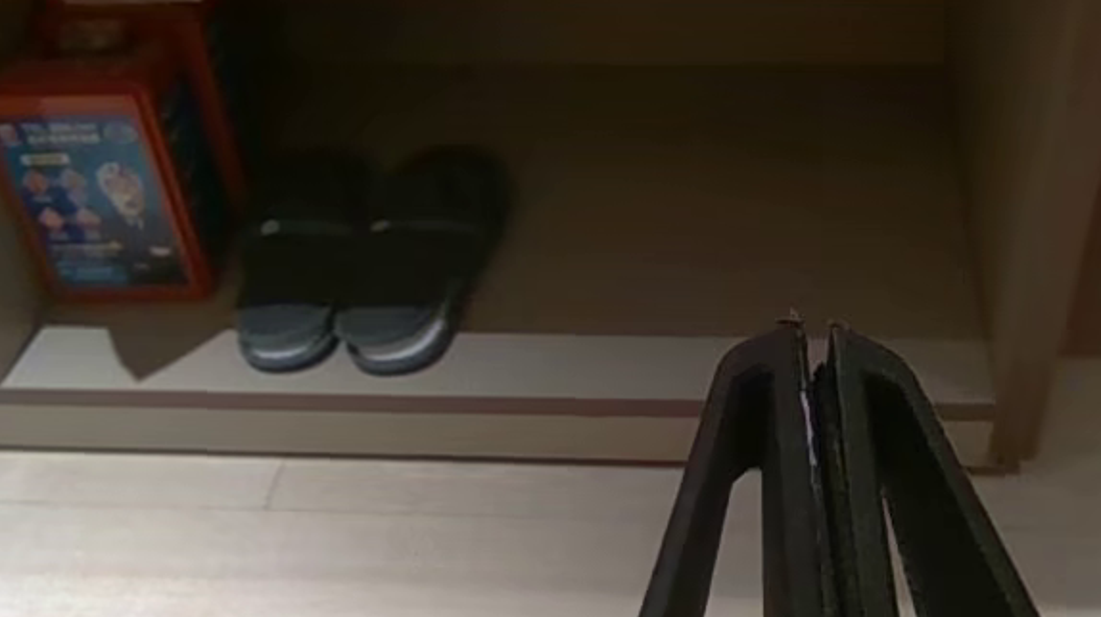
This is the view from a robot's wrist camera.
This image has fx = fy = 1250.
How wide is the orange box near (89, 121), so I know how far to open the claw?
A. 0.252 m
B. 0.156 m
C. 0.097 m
B
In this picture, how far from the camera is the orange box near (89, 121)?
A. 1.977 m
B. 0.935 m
B
